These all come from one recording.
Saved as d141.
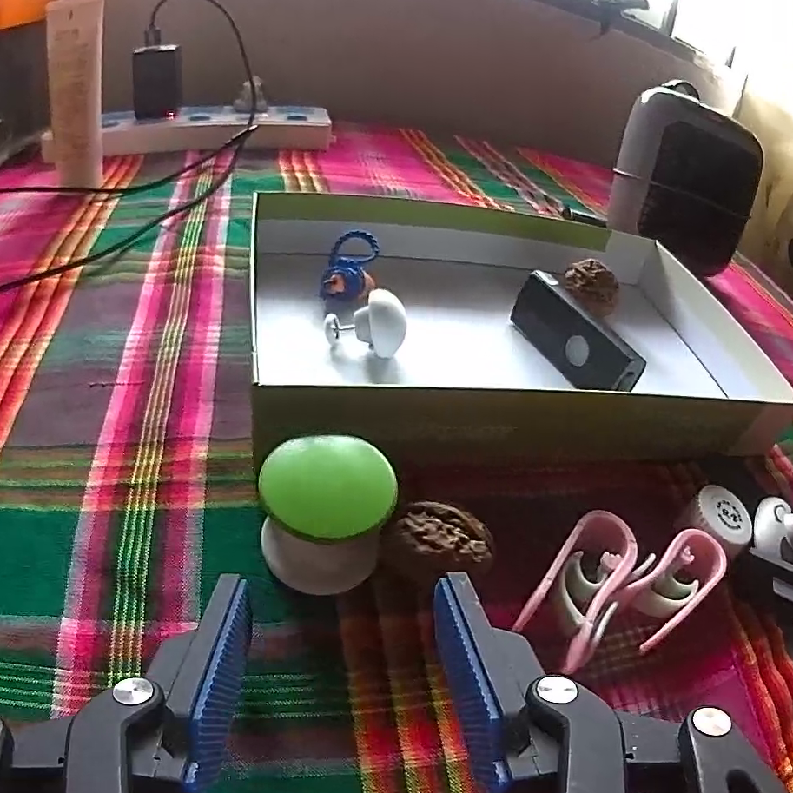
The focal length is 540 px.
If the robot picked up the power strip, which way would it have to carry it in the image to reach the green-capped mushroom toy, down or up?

down

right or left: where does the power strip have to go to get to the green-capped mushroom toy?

right

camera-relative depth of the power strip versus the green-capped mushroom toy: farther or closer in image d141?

farther

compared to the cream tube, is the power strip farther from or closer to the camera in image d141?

farther

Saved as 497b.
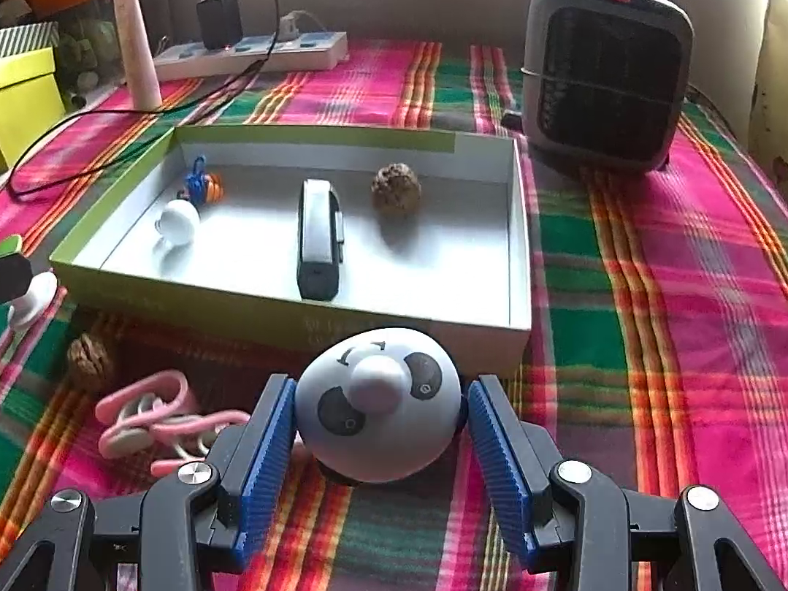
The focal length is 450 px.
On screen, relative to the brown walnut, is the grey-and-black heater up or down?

up

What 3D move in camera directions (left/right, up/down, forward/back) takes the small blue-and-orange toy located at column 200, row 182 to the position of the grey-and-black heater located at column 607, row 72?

10.4 inches right / 2.8 inches up / 0.9 inches back

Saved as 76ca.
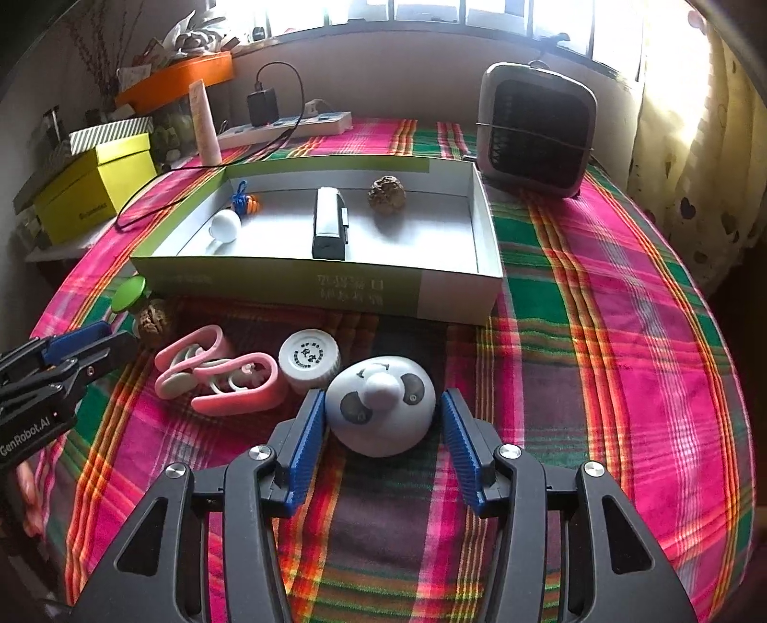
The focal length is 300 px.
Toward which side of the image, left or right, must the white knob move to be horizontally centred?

right

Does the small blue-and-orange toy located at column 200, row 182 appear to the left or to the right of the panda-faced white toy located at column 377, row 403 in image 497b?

left

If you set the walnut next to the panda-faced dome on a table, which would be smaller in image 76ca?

the walnut

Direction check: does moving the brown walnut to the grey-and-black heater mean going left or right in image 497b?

right

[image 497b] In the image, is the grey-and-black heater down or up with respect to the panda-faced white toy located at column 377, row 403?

up

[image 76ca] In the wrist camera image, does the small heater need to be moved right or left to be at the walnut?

left

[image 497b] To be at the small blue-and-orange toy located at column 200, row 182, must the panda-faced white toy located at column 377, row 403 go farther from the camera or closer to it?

farther

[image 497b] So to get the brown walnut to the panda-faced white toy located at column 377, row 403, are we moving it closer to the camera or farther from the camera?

closer

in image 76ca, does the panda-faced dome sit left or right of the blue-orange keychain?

right

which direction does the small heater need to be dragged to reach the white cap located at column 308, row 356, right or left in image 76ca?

left

